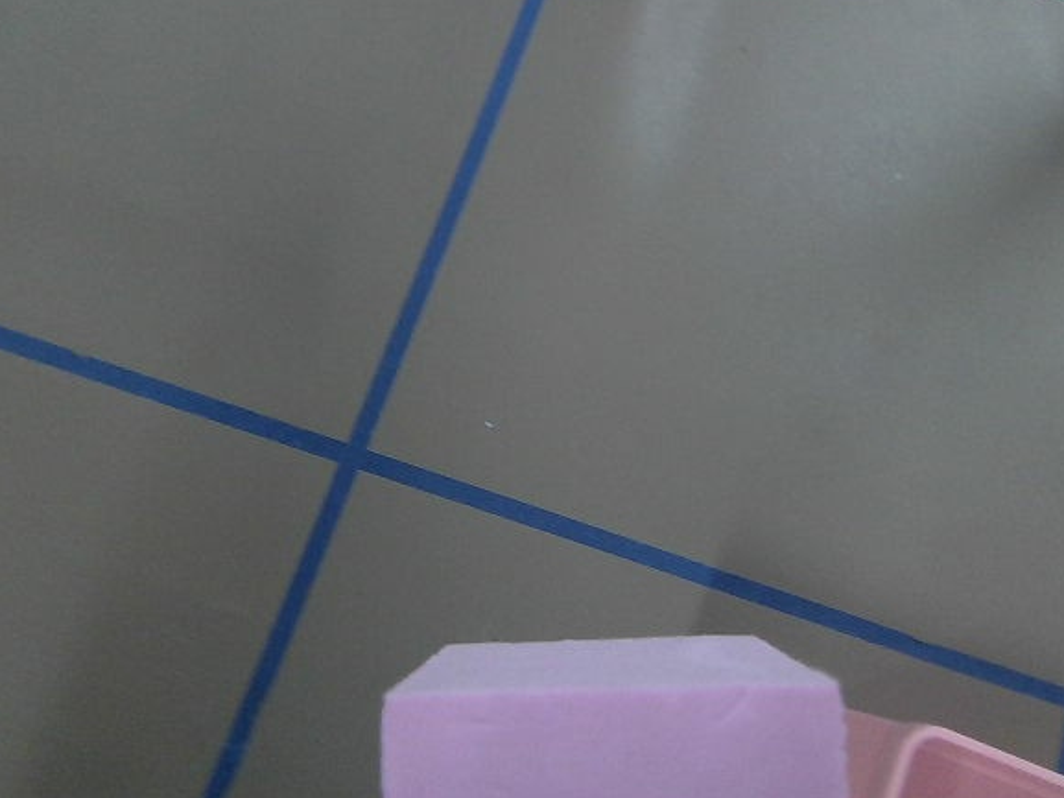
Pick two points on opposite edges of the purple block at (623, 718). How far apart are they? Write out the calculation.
Actual size ~ 5.4 cm
Edges: (382, 718), (843, 718)
Apparent size = 843 - 382 = 461 px
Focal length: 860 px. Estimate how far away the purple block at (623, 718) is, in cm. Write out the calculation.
Distance = focal length * actual size / apparent size = 860 * 5.4 / 461 = 10.1 cm
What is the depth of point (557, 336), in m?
0.435
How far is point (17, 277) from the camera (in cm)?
39.5
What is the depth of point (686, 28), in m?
0.477
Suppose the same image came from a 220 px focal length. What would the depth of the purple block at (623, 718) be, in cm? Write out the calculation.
Distance = focal length * actual size / apparent size = 220 * 5.4 / 461 = 2.6 cm
